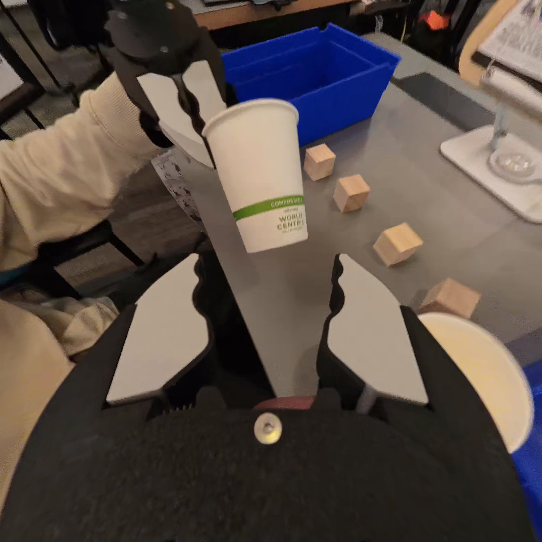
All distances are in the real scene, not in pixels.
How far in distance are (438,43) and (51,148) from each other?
294.1 centimetres

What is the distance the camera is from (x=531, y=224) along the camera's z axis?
1.218 ft

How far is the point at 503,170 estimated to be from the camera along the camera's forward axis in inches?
16.44

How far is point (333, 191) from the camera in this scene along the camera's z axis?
0.412 meters

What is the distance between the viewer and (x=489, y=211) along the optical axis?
38.5 cm

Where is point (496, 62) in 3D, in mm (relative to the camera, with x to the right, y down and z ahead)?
(328, -303, 331)

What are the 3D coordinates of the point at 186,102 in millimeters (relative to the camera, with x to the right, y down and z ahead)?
(-80, -160, 216)

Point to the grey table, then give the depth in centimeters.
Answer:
(410, 176), 42.8 centimeters

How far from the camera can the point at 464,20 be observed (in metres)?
1.997

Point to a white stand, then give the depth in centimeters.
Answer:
(497, 179), 41.4 centimeters

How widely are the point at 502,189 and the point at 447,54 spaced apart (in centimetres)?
259.5

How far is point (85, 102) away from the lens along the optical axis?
0.905 ft

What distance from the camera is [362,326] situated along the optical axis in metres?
0.079

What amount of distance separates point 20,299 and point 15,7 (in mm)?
4631

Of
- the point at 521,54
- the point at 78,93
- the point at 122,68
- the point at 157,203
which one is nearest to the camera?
the point at 122,68

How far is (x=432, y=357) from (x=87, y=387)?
98mm

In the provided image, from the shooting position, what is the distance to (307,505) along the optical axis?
3.9 centimetres

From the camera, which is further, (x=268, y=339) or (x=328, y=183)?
(x=328, y=183)

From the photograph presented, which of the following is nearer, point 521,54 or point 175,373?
point 175,373
